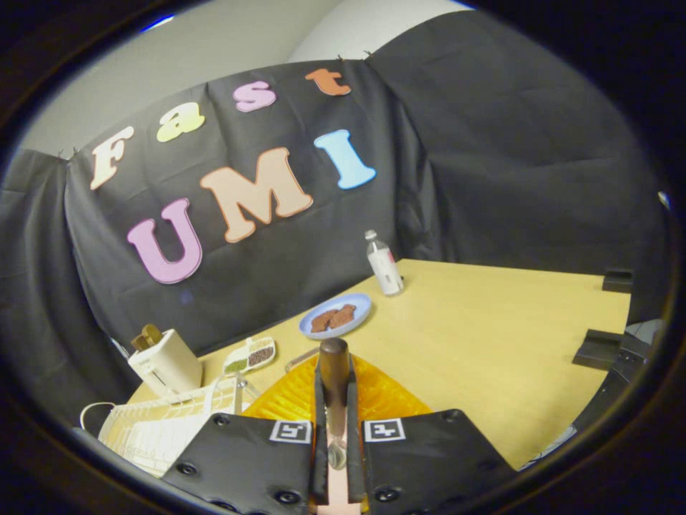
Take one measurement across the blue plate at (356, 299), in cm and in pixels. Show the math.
True span: about 20.8 cm
Edges: (300, 331), (371, 303)
Span in pixels = sqrt((371 - 300)^2 + (331 - 303)^2) = 76 px
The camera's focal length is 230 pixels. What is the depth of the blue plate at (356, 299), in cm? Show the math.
Depth = focal length * true span / span in pixels = 230 * 20.8 / 76 = 62.9 cm
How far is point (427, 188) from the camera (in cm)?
102.8
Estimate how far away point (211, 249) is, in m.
0.796
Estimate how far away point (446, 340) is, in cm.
34.8
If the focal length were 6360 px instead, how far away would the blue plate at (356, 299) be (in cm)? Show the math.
Depth = focal length * true span / span in pixels = 6360 * 20.8 / 76 = 1740.6 cm
